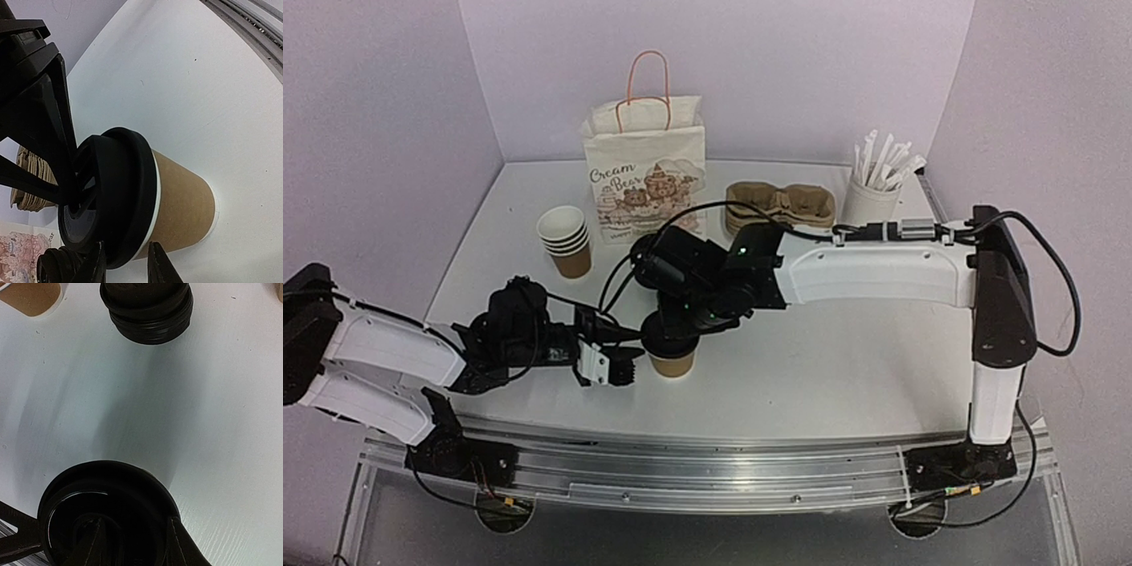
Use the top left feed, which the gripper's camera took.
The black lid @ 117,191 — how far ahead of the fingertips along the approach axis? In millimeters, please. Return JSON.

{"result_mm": 13}

